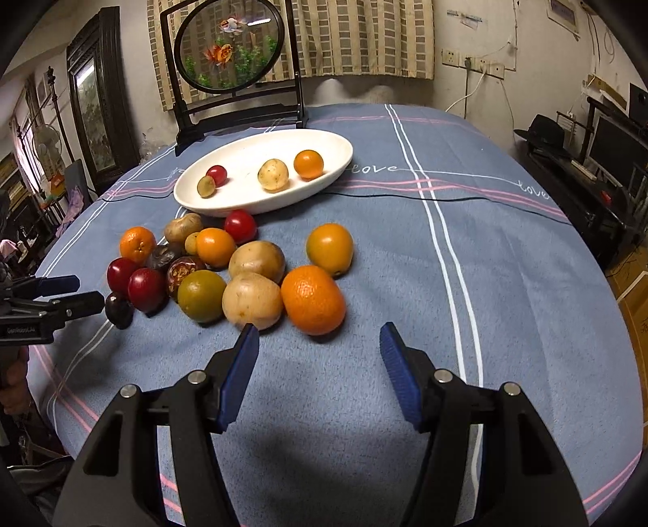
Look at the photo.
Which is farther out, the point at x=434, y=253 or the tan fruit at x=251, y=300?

The point at x=434, y=253

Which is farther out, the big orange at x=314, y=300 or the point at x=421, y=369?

The big orange at x=314, y=300

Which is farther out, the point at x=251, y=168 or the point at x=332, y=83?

The point at x=332, y=83

